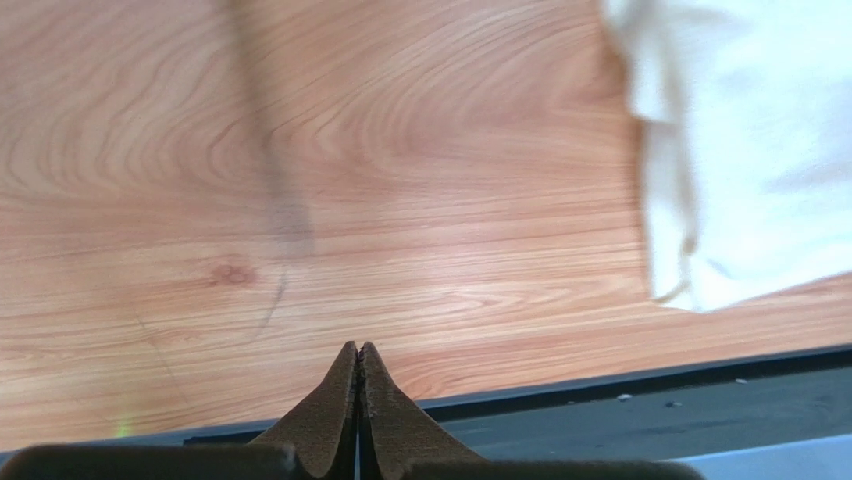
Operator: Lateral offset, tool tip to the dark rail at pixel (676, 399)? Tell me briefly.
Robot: 191 millimetres right to line up with the dark rail at pixel (676, 399).
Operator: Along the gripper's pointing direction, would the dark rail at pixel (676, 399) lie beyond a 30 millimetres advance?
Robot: Yep.
